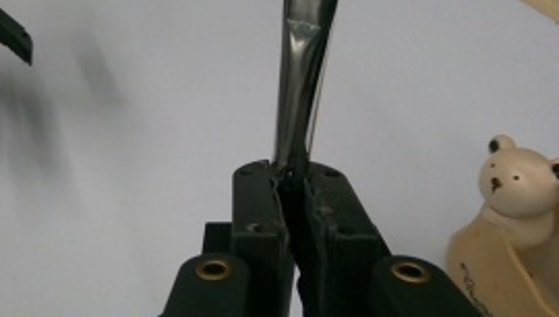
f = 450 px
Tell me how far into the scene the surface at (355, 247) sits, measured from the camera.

The surface at (355, 247) sits about 7.4 cm away.

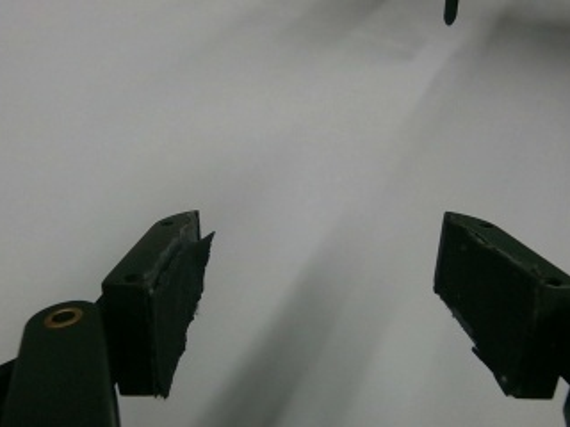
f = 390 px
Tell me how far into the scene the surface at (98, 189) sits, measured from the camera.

The surface at (98, 189) sits about 18.0 cm away.

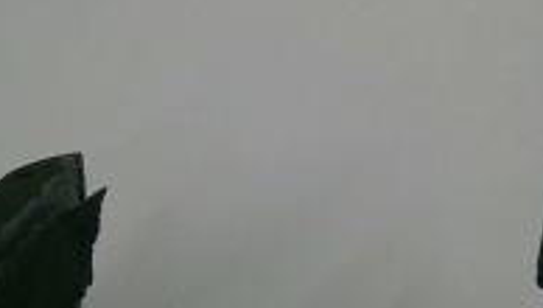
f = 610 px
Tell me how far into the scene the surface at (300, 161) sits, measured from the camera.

The surface at (300, 161) sits about 23.0 cm away.

